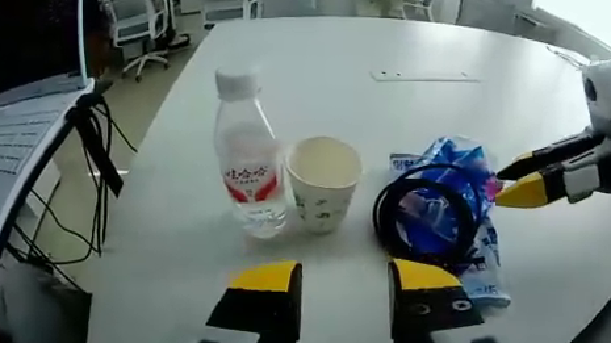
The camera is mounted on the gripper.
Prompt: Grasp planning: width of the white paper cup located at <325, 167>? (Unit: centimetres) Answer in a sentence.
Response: The white paper cup located at <325, 167> measures 6.3 centimetres across.

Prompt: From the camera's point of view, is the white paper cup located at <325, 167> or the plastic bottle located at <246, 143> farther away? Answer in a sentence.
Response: Between the plastic bottle located at <246, 143> and the white paper cup located at <325, 167>, the more distant from the lens is the white paper cup.

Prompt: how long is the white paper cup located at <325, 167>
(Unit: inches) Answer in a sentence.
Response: At full length, the white paper cup located at <325, 167> measures close to 3.6 inches.

